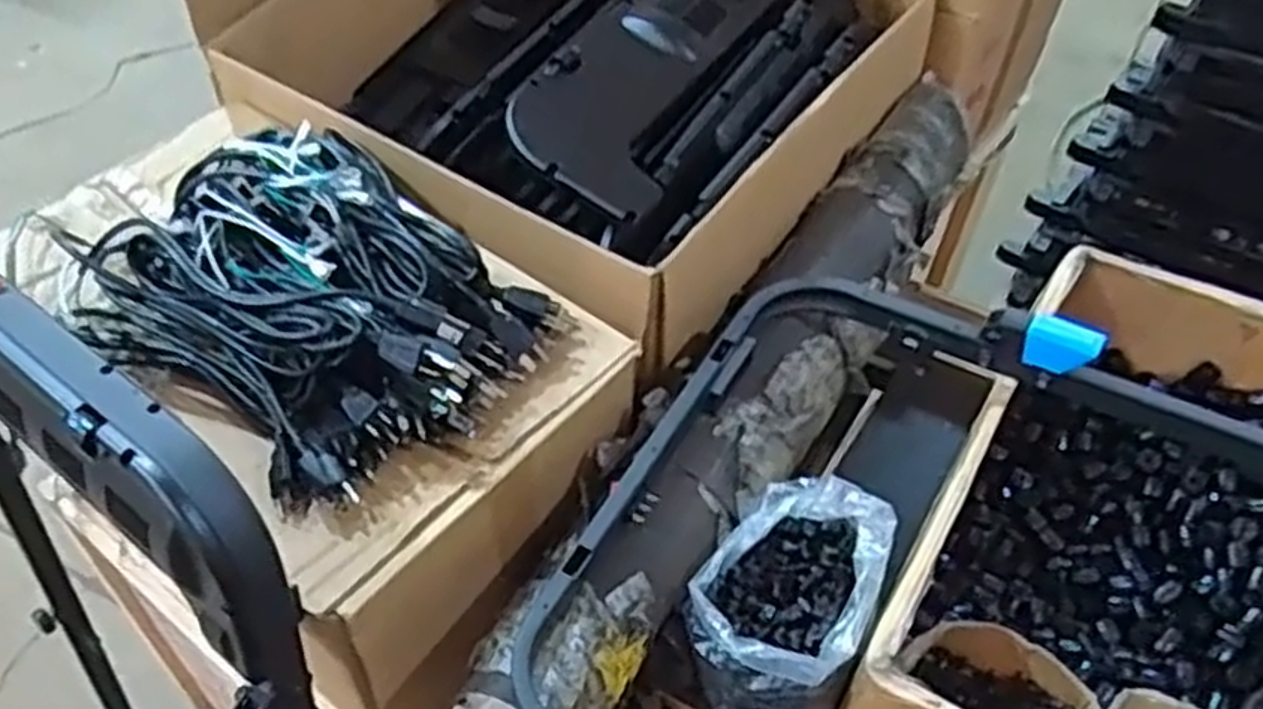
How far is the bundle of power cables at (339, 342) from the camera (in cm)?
84.3
